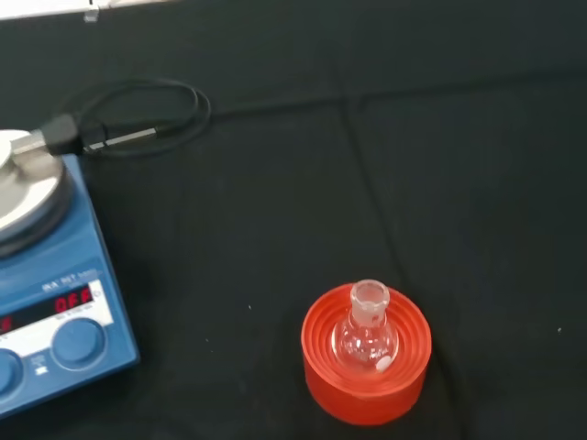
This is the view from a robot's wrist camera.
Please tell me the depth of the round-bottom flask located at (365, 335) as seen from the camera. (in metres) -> 0.40
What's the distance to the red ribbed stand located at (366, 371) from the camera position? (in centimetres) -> 41
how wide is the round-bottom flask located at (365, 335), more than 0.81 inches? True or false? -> True
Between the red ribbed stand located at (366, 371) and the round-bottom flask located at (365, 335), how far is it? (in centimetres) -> 3
